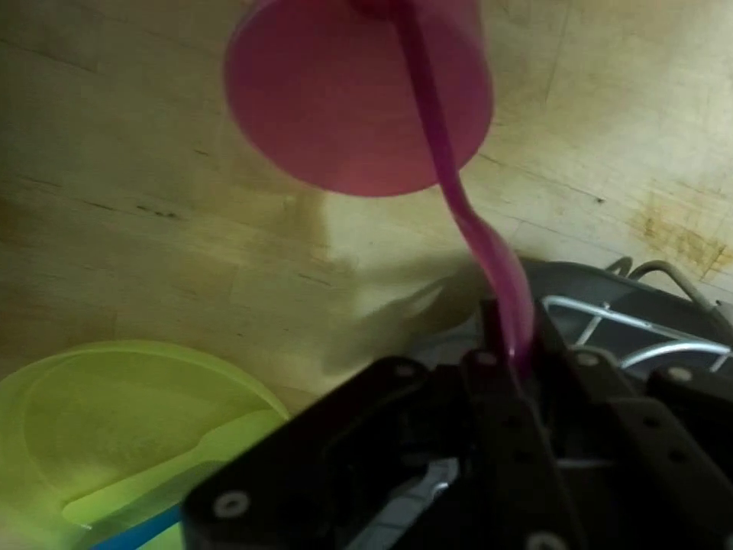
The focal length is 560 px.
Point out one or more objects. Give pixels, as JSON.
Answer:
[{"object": "pink cup", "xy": [314, 115]}, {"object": "pink utensil", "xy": [436, 129]}]

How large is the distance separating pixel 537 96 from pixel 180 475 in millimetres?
296

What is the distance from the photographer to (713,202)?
269 millimetres

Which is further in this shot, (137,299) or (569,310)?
(137,299)

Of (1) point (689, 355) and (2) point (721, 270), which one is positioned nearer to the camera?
(1) point (689, 355)

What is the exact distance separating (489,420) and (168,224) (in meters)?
0.217

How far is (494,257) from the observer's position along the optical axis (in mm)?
153

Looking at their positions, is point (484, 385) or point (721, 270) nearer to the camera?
point (484, 385)

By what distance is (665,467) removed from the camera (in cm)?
8.3

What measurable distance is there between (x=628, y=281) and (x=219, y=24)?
21.0cm

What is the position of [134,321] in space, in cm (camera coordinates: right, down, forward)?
(-12.1, 2.4, 30.2)

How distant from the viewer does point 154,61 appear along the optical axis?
9.27 inches

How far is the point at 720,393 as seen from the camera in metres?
0.109

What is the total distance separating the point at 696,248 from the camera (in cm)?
28.2

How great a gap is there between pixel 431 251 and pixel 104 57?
6.50 inches

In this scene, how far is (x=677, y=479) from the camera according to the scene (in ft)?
0.260

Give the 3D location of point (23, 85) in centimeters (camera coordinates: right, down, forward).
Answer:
(-14.0, -7.8, 24.0)

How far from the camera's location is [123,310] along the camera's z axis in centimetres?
29.7
